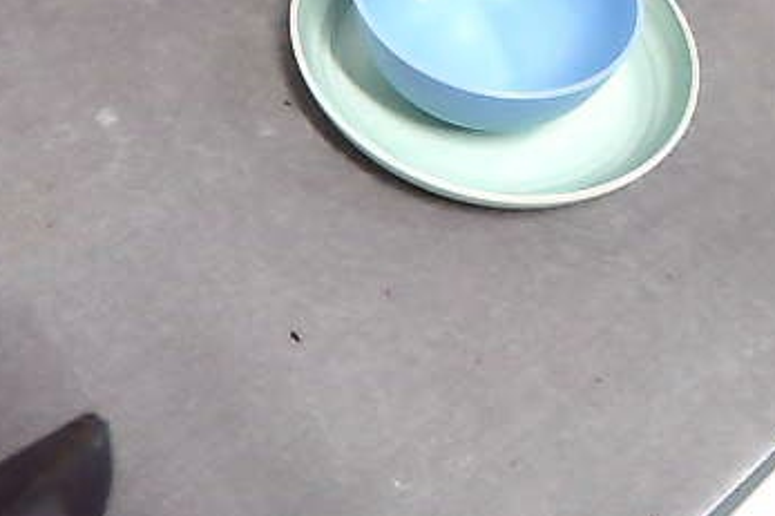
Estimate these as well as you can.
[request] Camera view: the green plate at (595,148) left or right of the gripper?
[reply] Going by the photo, right.
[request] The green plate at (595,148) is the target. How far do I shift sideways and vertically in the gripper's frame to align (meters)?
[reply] It's 0.060 meters right and 0.077 meters down in the gripper's frame.
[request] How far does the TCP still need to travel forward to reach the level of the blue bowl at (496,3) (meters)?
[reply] The blue bowl at (496,3): 0.417 meters.
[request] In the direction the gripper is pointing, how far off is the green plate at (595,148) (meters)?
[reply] Approx. 0.350 meters.
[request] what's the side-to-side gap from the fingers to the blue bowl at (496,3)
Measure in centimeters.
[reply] 1.5 centimeters right or so.
